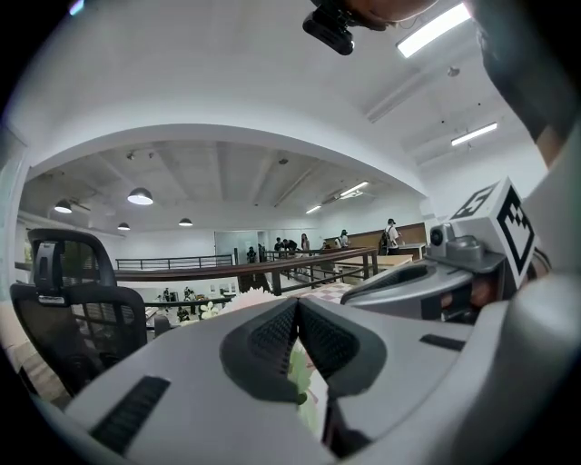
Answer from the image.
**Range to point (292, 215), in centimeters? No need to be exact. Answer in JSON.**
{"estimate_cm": 663}

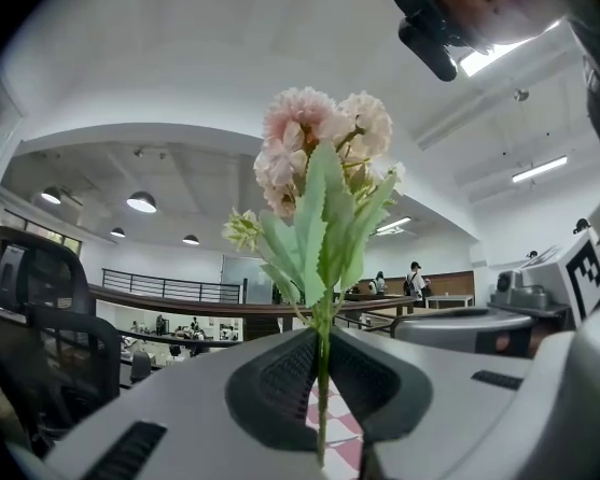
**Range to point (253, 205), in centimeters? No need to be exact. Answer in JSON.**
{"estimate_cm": 491}

